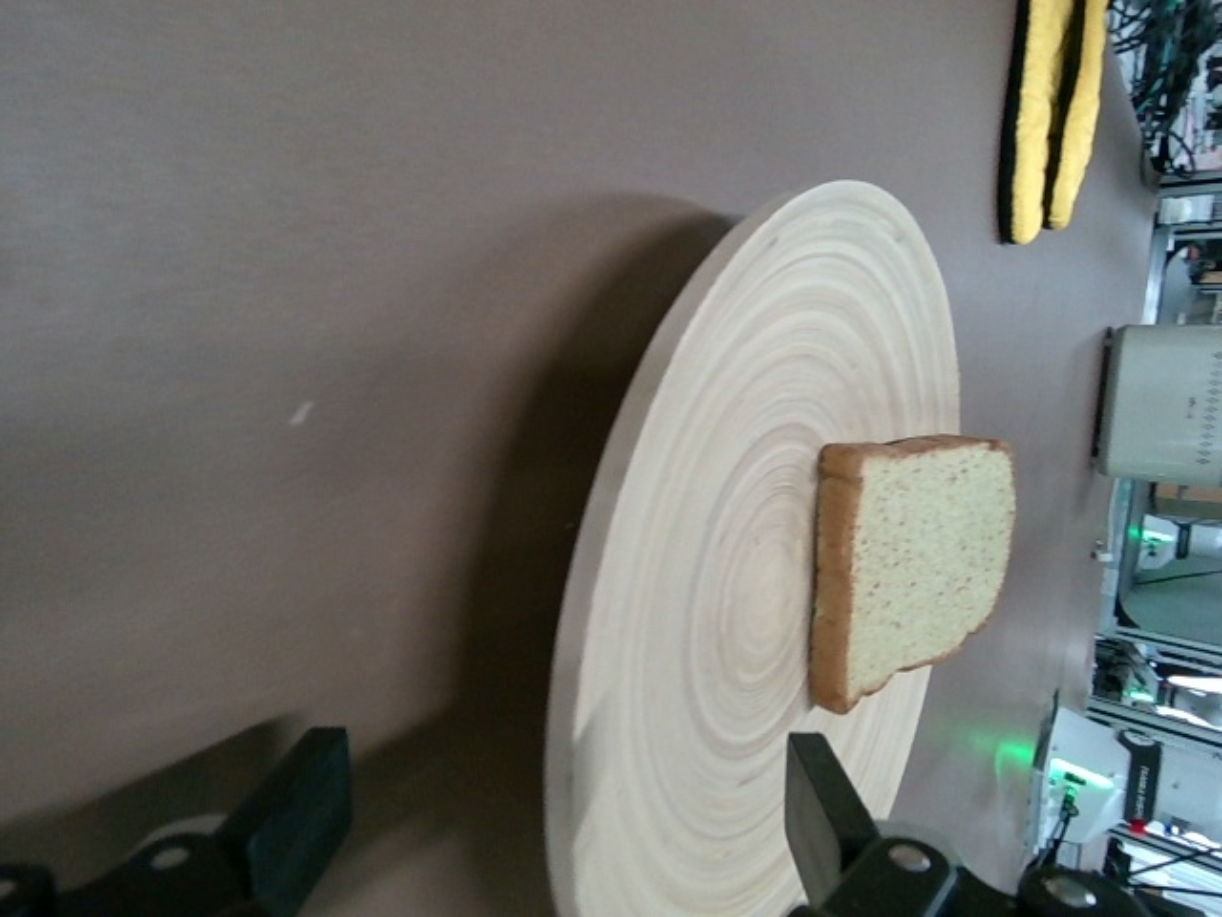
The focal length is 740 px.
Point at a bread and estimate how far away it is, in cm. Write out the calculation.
Pixel: (917, 562)
Opposite edges: (906, 671), (919, 438)
Apparent span = √((919 - 906)² + (671 - 438)²) = 233 px
True span ≈ 10.8 cm
Depth = focal length × true span / apparent span = 740 × 10.8 / 233 = 34.3 cm
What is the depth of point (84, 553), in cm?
11.8
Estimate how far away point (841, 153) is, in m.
0.32
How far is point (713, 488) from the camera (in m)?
0.24
